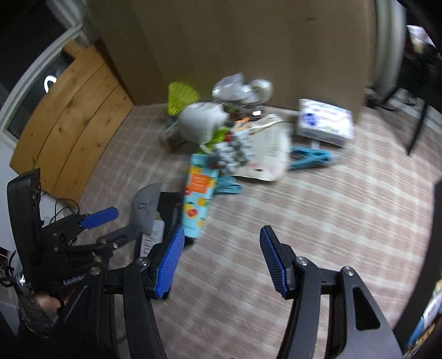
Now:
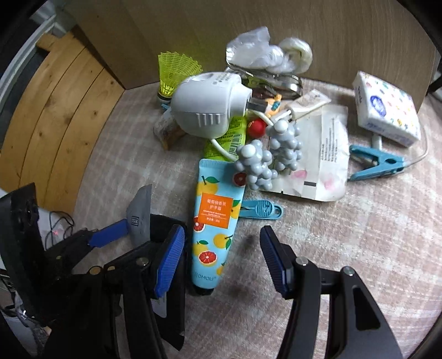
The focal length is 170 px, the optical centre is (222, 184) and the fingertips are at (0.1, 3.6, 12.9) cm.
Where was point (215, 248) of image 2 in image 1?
[198, 206]
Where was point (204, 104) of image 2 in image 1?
[197, 123]
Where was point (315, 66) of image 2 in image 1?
[276, 96]
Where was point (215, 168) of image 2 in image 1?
[201, 159]
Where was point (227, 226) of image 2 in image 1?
[206, 192]
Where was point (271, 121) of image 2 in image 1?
[237, 134]
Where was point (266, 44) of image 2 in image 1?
[239, 85]
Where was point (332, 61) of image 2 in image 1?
[288, 93]
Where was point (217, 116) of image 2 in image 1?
[205, 131]
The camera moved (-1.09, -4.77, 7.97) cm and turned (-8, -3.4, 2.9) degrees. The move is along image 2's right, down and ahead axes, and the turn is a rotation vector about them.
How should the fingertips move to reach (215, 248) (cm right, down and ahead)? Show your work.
Same point in image 1: (198, 206)
Lens distortion: small
Corrected for the turn = (198, 206) rotated by (8, 3.4, -2.9) degrees = (209, 183)
Shift in y = 183 - 248 = -65 px
Pixels from centre = 183 - 184 = -1 px
Depth = (focal length · move down - pixels from centre · move ahead) / shift = (170 · (-4.77) - (-1) · 7.97) / (-65) = (-810.9 - (-7.97)) / (-65) = -802.93 / (-65) = 12.4 cm
Right of the camera ≈ -0.5 cm
Down from the camera ≈ 4.9 cm
Offset = (right, down, depth) - fingertips = (-0.5, 4.9, 12.4) - (0.1, 3.6, 12.9) = (-0.6, 1.3, -0.5) cm
If I closed now, would that point be between the fingertips? maybe
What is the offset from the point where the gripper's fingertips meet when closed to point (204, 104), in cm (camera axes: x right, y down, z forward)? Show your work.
Same point in image 1: (197, 123)
Lens distortion: small
Corrected for the turn = (197, 123) rotated by (8, 3.4, -2.9) degrees = (202, 96)
Shift in y = 96 - 104 = -8 px, too small to triangulate
Depth ≈ 11.1 cm
Right of the camera ≈ -1.3 cm
Down from the camera ≈ -5.7 cm
Offset = (right, down, depth) - fingertips = (-1.3, -5.7, 11.1) - (0.1, 3.6, 12.9) = (-1.4, -9.3, -1.8) cm
If I closed now, would that point be between the fingertips? no
